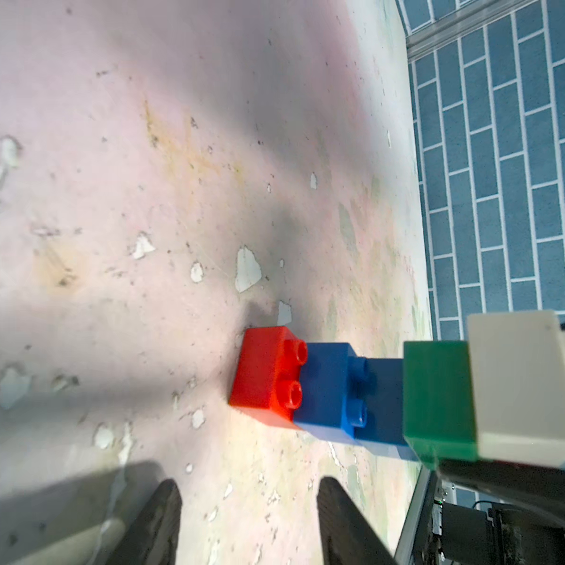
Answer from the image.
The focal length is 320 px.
1. The green bar at 436,397: left or right of the hand? Tell me briefly.
Easy: right.
2. how much do i slide the jaws over and up or down so they're lined up on the red brick at 262,376
(in inches) Tell me briefly.
Translate 0.2 in right and 0.5 in up.
3. How far forward along the gripper's axis does the green bar at 436,397 sit relative to the gripper's fingertips? (in inches) Tell me briefly.
It's 0.6 in.
4. What's the approach distance from the fingertips to the red brick at 262,376? (in inches) Tell me briefly.
Around 1.2 in forward.
